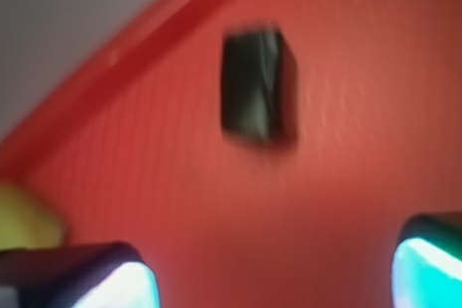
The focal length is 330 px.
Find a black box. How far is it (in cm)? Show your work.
Position in the image: (259, 86)
Opposite edges: (221, 86), (281, 86)
Span in pixels = 281 − 221 = 60 px
True span ≈ 2.1 cm
Distance from the camera = focal length × true span ÷ span in pixels = 330 × 2.1 ÷ 60 = 11.6 cm
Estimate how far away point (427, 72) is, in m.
0.15
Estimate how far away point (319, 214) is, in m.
0.15
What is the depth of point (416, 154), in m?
0.15
